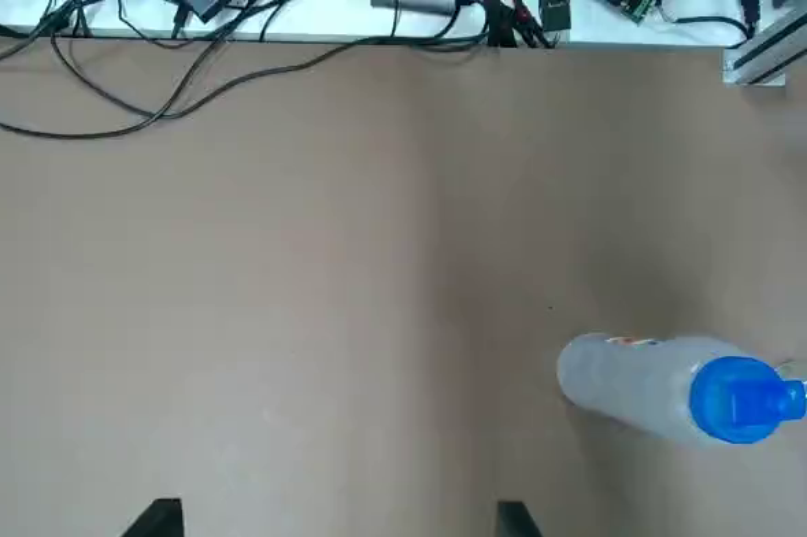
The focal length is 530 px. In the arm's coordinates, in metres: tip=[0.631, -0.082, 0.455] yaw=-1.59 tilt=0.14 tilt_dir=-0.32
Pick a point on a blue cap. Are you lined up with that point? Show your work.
Blue cap: at (741, 400)
Where the gripper would land: (354, 382)
Gap right in the image: about 0.277 m
Gap up in the image: about 0.005 m (measured in the arm's xy plane; from this camera angle, the point appears below the landing spot)
Image right, in the arm's axes = (cos(yaw), sin(yaw)) = (cos(-1.59), sin(-1.59)) = (-0.019, -1.000)
Image up, in the arm's axes = (-sin(yaw), cos(yaw)) = (1.000, -0.019)
Move = gap right * image right + gap up * image up = 0.277 * (-0.019, -1.000) + 0.005 * (1.000, -0.019) = (0.000, -0.277) m
New position = tip + move = (0.631, -0.082) + (0.000, -0.277) = (0.631, -0.359) m
Distance to move = sqrt(0.000^2 + (-0.277)^2) = 0.277 m
Lined up (within 0.02 m)? 0.277 >= 0.02, so no
